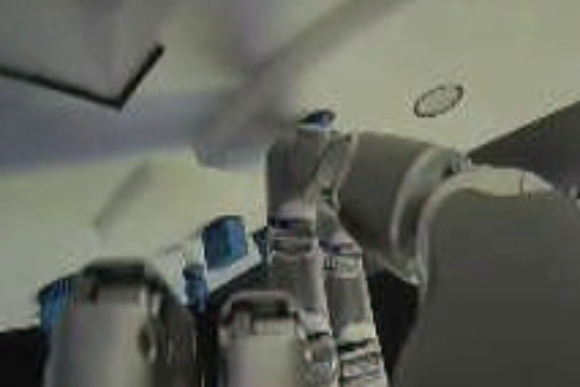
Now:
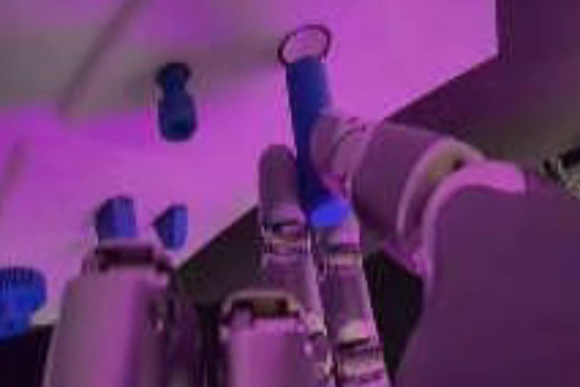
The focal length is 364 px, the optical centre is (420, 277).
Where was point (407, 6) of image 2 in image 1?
[526, 64]
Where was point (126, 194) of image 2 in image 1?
[239, 215]
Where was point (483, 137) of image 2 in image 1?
[546, 160]
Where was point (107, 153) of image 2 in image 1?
[228, 179]
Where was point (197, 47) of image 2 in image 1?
[345, 95]
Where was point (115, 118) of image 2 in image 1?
[247, 150]
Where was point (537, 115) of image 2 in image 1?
out of view
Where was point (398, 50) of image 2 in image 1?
[508, 97]
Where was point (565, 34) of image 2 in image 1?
out of view
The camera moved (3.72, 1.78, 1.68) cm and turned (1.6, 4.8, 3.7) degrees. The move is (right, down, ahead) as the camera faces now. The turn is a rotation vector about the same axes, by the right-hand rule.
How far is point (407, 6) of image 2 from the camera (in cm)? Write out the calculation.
Match in image 1: (526, 64)
Lens distortion: too large to triangulate
Depth ≈ 14.5 cm
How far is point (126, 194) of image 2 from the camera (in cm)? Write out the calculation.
Match in image 1: (239, 215)
Lens distortion: too large to triangulate
Depth ≈ 14.4 cm
